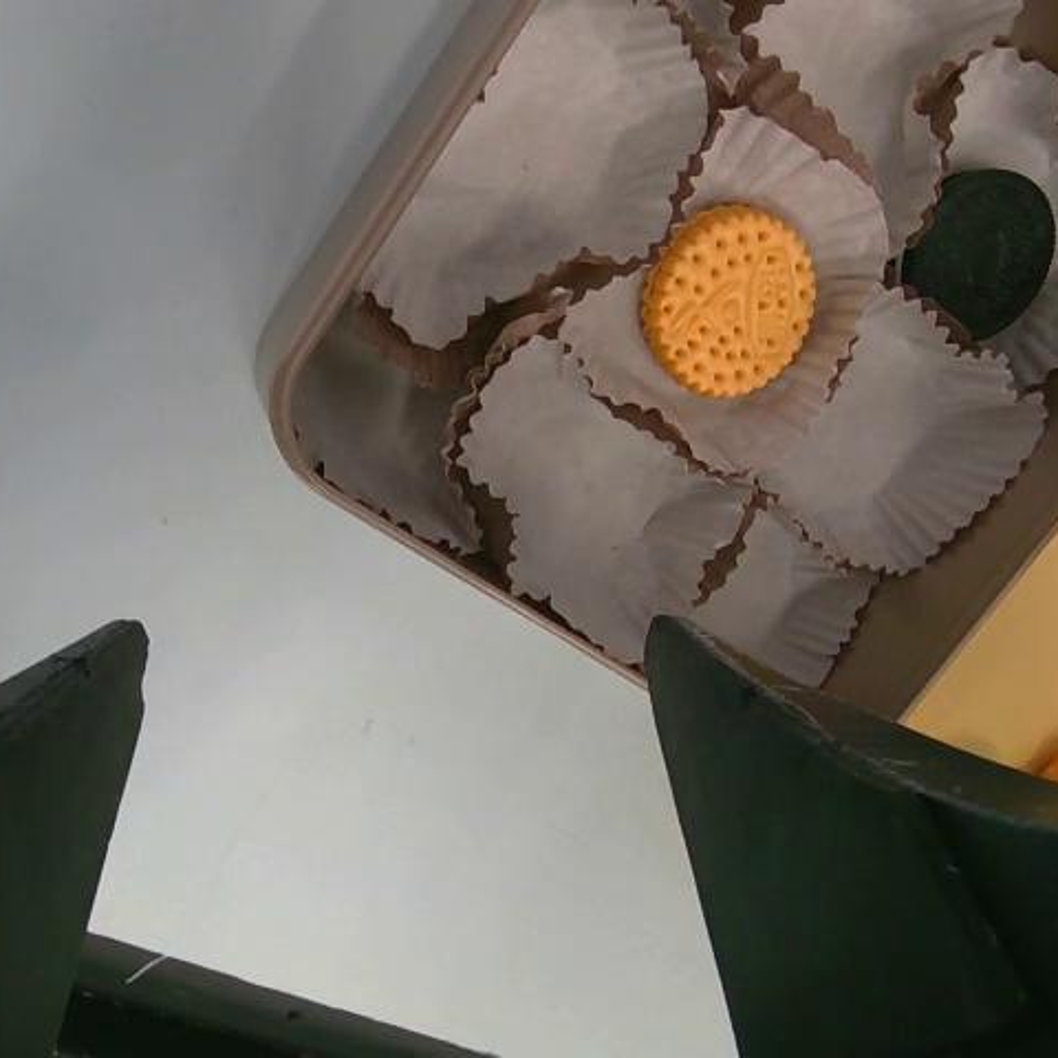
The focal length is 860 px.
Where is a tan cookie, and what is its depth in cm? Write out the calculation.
Position in the image: (732, 287)
Edges: (679, 380), (783, 224)
Apparent size = √((783 - 679)² + (380 - 224)²) = 187 px
Actual size ≈ 4.7 cm
Distance from the camera = focal length · actual size / apparent size = 860 · 4.7 / 187 = 21.6 cm
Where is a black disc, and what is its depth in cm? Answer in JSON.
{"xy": [981, 258], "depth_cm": 23.5}
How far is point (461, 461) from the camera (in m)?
0.211
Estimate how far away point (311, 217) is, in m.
0.208
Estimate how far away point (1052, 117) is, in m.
0.223
